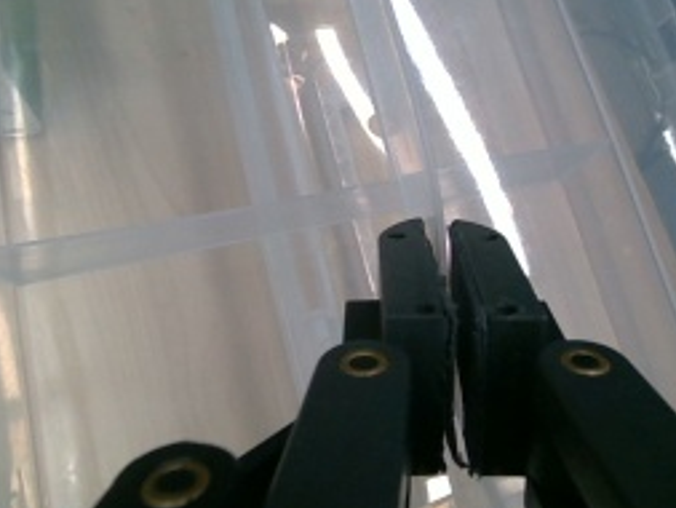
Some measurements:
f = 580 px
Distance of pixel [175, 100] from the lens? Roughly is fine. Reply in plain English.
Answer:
Pixel [175, 100] lies at roughly 28cm from the camera.
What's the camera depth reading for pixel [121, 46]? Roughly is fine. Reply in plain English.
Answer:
From the lens, pixel [121, 46] is about 28cm away.
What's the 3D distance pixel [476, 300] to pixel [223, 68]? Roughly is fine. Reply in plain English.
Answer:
The straight-line distance between pixel [476, 300] and pixel [223, 68] is 24cm.
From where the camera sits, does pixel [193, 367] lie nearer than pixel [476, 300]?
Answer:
No.
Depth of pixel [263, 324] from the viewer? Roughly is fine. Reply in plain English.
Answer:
From the viewpoint of this photo, pixel [263, 324] is 26cm away.
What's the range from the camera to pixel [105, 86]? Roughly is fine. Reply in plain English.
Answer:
The camera sees pixel [105, 86] at a depth of 28cm.
